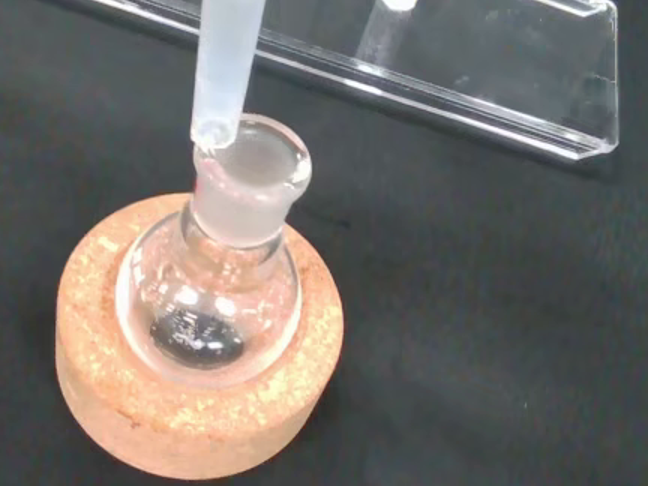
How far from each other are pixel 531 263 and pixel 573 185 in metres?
0.05

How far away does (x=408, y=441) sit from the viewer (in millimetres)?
275

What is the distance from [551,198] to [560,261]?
2.9 cm

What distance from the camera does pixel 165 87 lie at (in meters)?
0.33

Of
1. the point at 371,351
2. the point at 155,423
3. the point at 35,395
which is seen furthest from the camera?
the point at 371,351

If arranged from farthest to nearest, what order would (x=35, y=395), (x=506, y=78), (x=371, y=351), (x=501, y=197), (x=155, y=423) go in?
1. (x=506, y=78)
2. (x=501, y=197)
3. (x=371, y=351)
4. (x=35, y=395)
5. (x=155, y=423)

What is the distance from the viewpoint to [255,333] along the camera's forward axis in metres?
0.24

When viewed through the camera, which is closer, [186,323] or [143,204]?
[186,323]

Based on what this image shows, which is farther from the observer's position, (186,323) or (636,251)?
(636,251)

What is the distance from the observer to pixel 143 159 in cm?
31.0

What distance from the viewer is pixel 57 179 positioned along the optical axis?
29.6cm

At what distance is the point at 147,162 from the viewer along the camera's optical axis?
1.016 ft

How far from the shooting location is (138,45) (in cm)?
34.0

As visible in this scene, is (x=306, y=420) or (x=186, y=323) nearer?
(x=186, y=323)

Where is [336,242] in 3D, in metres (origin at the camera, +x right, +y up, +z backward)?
(0.004, 0.000, -0.312)

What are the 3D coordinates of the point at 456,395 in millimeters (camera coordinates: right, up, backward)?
(42, -48, -289)

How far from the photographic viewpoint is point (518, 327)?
311mm

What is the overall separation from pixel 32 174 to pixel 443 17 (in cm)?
18.7

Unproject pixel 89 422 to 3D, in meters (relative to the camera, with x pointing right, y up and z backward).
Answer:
(-0.063, -0.048, -0.243)

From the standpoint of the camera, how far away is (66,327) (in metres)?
0.23

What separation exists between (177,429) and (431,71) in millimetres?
199

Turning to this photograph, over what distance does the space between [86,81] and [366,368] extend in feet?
0.46

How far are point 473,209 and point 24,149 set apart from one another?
0.518 feet
